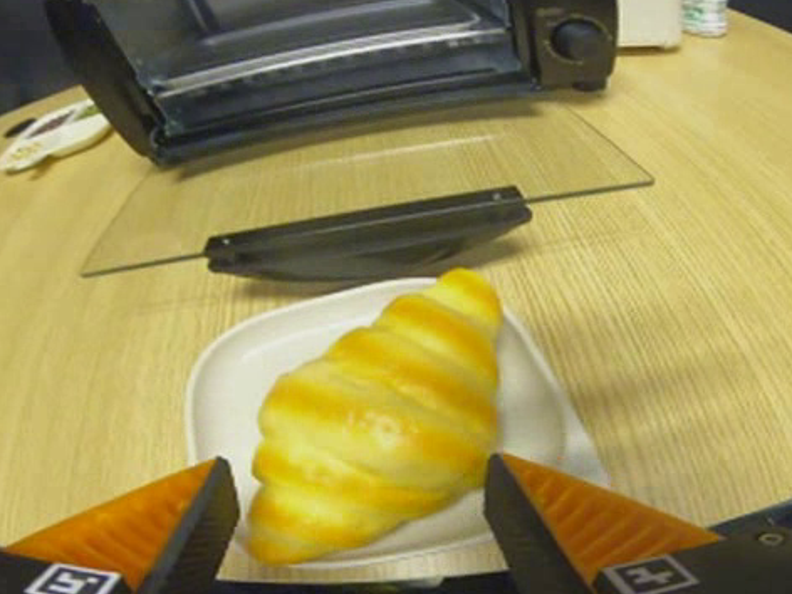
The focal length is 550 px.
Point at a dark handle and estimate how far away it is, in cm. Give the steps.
Pixel: (366, 235)
Endpoints: (211, 271), (530, 215)
Apparent size = √((530 - 211)² + (271 - 215)²) = 324 px
Real size ≈ 14.8 cm
Depth = focal length × real size / apparent size = 550 × 14.8 / 324 = 25.1 cm
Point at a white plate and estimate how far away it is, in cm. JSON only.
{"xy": [242, 375], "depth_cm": 23.6}
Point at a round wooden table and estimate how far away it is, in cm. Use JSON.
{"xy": [779, 242], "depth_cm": 21.8}
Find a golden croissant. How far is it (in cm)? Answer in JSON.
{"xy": [378, 422], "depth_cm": 15.3}
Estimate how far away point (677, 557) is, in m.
0.074
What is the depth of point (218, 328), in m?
0.270
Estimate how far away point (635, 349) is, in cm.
20.1
